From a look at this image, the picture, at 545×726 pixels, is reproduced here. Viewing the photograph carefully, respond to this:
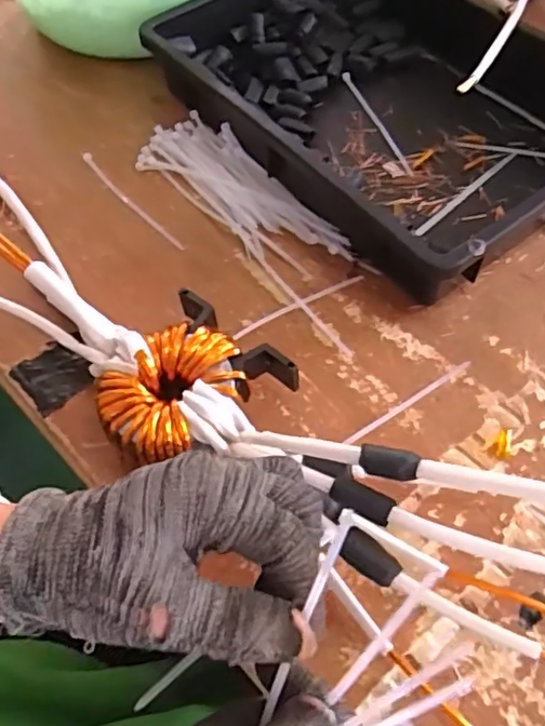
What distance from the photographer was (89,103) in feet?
2.000

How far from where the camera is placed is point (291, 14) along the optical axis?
0.606 meters

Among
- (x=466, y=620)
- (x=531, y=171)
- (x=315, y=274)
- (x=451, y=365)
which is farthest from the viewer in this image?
(x=531, y=171)

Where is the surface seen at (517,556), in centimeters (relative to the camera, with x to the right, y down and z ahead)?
(10.9, 8.7, 28.5)

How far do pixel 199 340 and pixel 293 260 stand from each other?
126 millimetres

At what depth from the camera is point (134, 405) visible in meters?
0.371

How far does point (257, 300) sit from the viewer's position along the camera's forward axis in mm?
469

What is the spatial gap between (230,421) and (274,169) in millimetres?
234

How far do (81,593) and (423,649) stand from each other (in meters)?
0.195

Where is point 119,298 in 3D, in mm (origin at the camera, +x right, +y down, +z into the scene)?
(-116, -48, 481)

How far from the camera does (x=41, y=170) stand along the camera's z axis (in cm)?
55.8

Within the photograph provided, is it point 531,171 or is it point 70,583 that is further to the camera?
point 531,171

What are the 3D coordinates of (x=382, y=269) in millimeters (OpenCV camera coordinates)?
(81, -69, 477)

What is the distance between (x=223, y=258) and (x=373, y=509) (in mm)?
255

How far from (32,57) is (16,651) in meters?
0.562

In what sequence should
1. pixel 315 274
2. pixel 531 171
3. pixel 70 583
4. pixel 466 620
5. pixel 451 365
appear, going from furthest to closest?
pixel 531 171 → pixel 315 274 → pixel 451 365 → pixel 466 620 → pixel 70 583

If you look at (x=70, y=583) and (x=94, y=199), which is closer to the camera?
(x=70, y=583)

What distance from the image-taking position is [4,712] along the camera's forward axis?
411 millimetres

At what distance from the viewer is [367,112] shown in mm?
582

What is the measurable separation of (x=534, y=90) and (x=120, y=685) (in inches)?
22.06

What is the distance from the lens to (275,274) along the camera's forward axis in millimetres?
481

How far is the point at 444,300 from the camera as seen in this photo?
458mm

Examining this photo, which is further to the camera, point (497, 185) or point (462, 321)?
point (497, 185)
